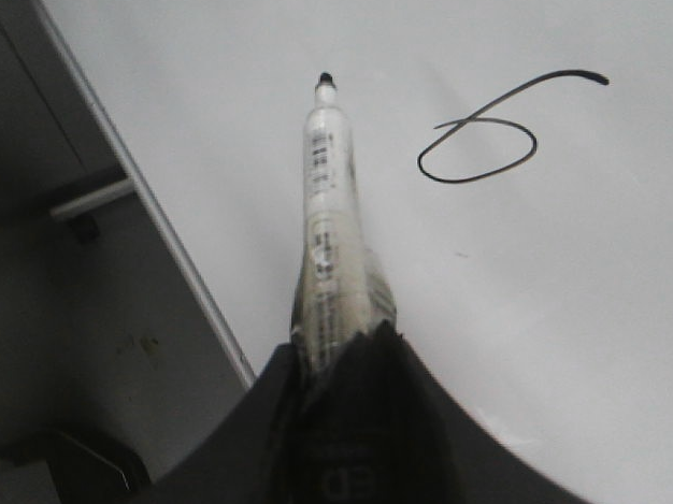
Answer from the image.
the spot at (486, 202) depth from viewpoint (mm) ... 249
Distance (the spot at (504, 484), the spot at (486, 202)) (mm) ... 197
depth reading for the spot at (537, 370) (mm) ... 244
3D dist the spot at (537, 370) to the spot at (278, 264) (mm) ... 169
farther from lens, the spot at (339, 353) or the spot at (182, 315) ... spot at (182, 315)
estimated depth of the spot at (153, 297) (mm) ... 1129
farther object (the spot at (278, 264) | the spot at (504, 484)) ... spot at (278, 264)
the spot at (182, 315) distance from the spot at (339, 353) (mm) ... 1071
